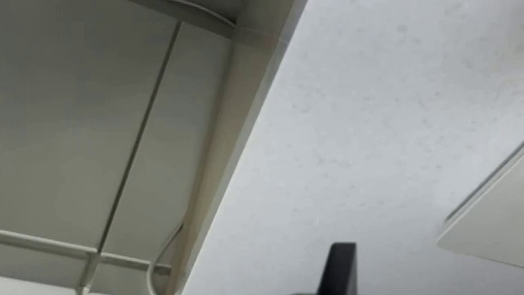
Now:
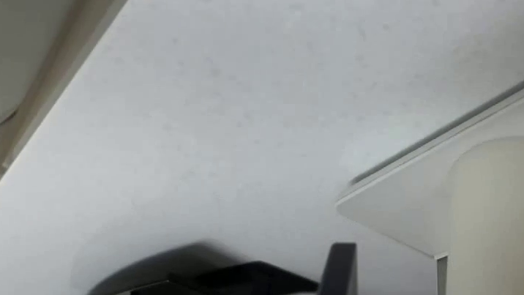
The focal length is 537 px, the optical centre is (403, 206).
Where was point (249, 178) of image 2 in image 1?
[364, 236]
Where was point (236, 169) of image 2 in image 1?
[352, 230]
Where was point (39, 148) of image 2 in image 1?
[210, 247]
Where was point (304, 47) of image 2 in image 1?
[379, 126]
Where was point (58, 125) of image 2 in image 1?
[220, 227]
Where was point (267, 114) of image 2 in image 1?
[365, 182]
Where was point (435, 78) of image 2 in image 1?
[487, 121]
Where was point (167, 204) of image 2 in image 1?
[307, 270]
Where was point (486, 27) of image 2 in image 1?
[515, 72]
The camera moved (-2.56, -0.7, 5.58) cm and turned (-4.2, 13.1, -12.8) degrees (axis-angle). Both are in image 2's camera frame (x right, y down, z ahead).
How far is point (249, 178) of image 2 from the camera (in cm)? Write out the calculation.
In image 1: (364, 236)
Lens distortion: small
With the camera's turn undone = (364, 236) rotated by (4.2, -13.1, 12.8) degrees = (236, 173)
Disparity in x = 236 - 249 = -13 px
Pixels from centre = 236 - 403 = -167 px
Depth = (focal length * move right - pixels from centre * move ahead) / disparity = (537 * (-2.56) - (-167) * 5.58) / (-13) = (-1374.72 - (-931.86)) / (-13) = -442.86 / (-13) = 34.1 cm
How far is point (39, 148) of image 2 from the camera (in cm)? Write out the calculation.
In image 1: (210, 247)
Lens distortion: small
With the camera's turn undone = (210, 247) rotated by (4.2, -13.1, 12.8) degrees = (57, 146)
Disparity in x = 57 - 39 = 18 px
Pixels from centre = 57 - 403 = -346 px
Depth = (focal length * move right - pixels from centre * move ahead) / disparity = (537 * (-2.56) - (-346) * 5.58) / 18 = (-1374.72 - (-1930.68)) / 18 = 555.96 / 18 = 30.9 cm
